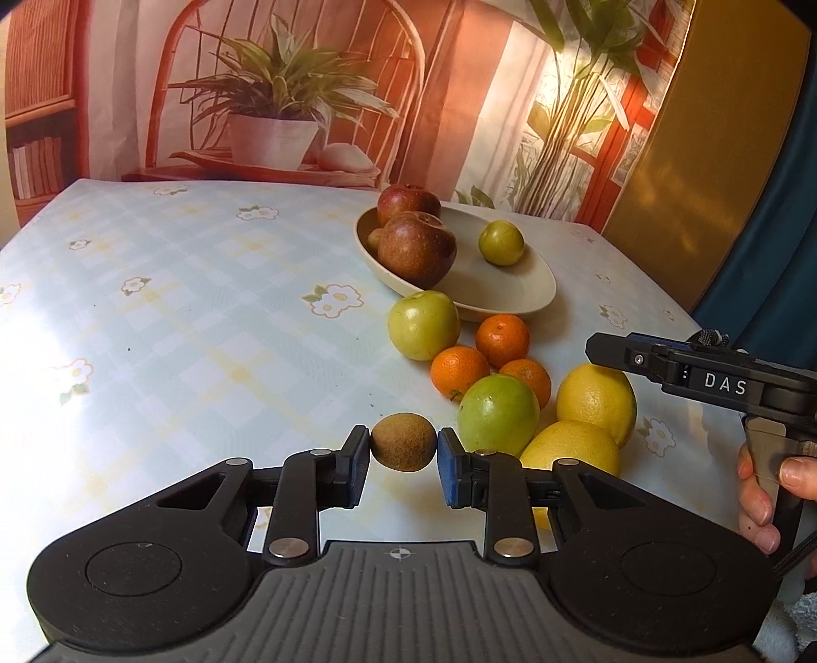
Distance, the red apple located at (418, 249) to the small brown kiwi located at (404, 440)?
Answer:
Looks like 17.2 cm.
Test: the red apple located at (418, 249) width greater than 4.4 cm? (Y/N)
Answer:
Y
Could you figure out which of the green fruit located at (498, 415) and the small brown kiwi located at (404, 440) is farther away?
Answer:
The green fruit is farther.
